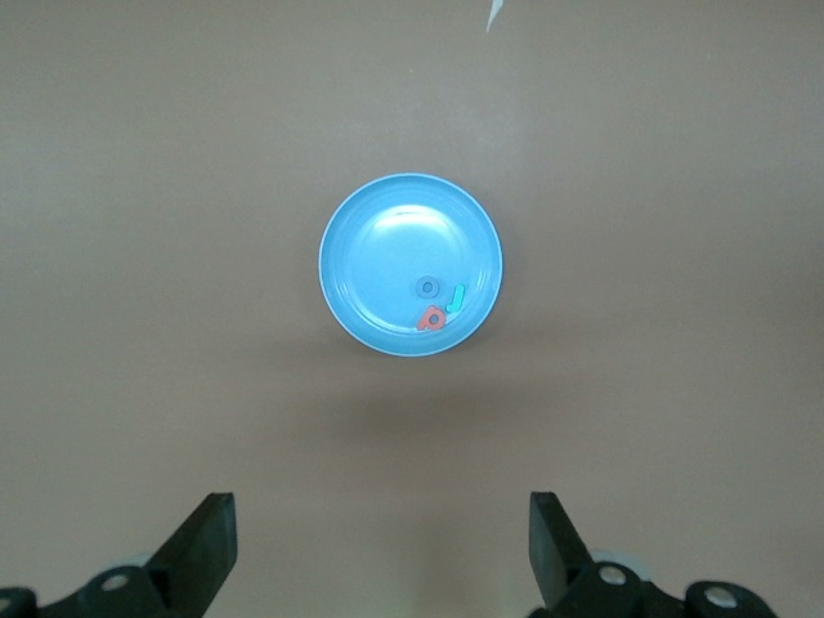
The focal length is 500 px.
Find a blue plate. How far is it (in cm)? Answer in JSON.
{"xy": [410, 264], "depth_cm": 55.6}
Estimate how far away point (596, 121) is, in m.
0.529
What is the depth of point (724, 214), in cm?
54.2
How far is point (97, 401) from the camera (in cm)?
59.8
